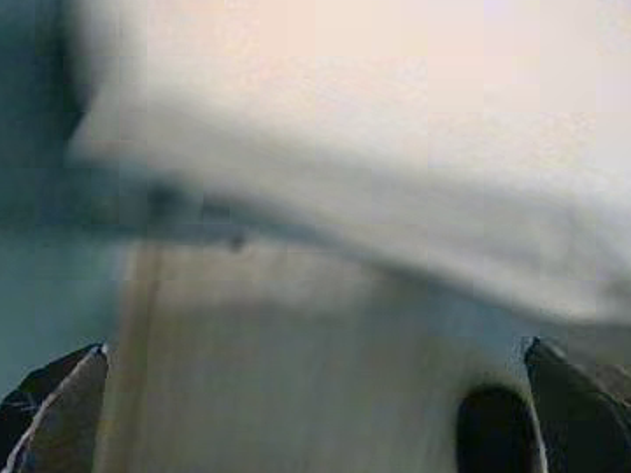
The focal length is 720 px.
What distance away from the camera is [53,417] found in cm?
8.9

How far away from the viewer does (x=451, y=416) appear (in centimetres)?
64.2

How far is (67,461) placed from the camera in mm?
94

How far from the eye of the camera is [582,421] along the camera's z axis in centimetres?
9.7

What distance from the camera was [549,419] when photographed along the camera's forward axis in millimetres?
104

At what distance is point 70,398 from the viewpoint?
0.095 m

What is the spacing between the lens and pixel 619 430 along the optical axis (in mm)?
90
